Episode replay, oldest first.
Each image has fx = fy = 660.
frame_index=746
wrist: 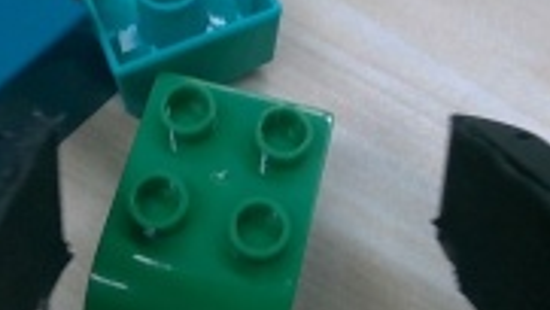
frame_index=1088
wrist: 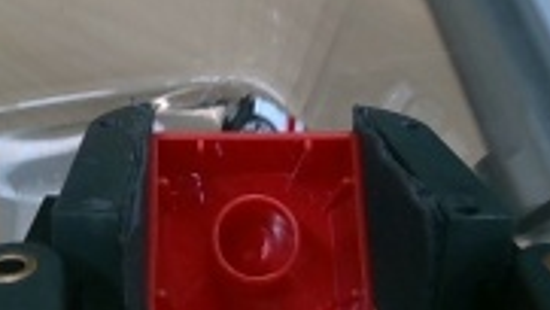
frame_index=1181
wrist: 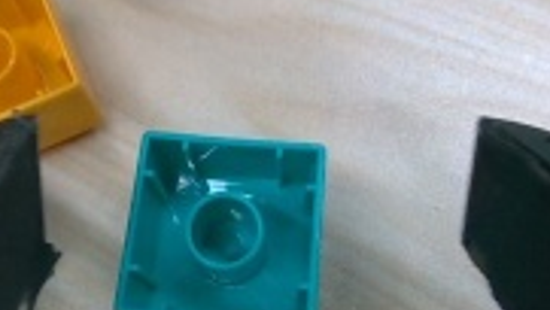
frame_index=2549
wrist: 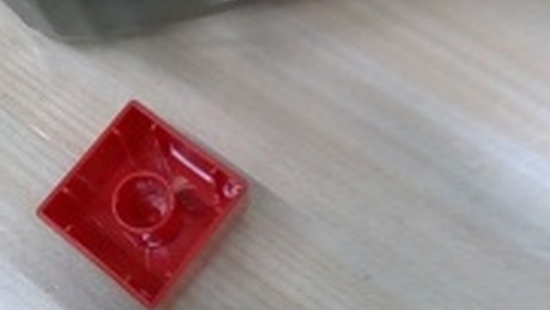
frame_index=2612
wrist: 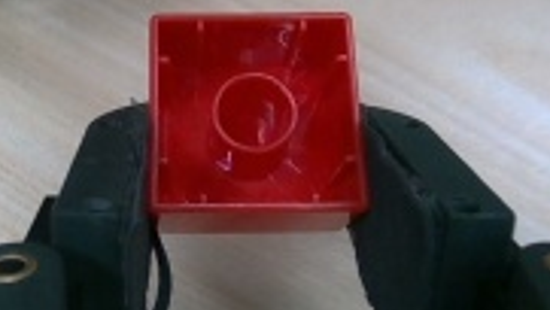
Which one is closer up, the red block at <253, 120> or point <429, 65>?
red block at <253, 120>
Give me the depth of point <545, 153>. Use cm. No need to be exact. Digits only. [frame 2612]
15
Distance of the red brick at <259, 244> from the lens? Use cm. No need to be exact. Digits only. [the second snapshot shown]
9
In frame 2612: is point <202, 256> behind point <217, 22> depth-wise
yes
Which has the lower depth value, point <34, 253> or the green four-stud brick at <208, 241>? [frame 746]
point <34, 253>
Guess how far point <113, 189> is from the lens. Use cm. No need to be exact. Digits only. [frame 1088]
8
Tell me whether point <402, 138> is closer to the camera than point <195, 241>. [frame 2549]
no
